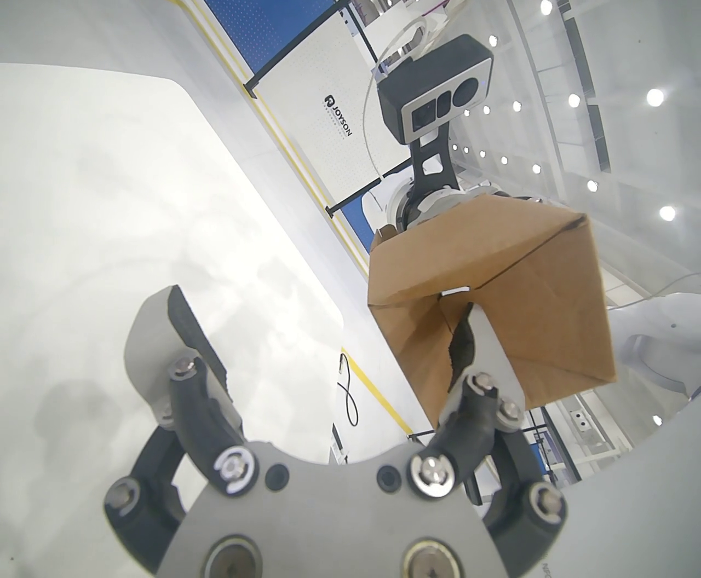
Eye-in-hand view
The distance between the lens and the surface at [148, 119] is 343 mm.
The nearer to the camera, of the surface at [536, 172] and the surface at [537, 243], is the surface at [537, 243].
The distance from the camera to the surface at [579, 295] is 91 mm.
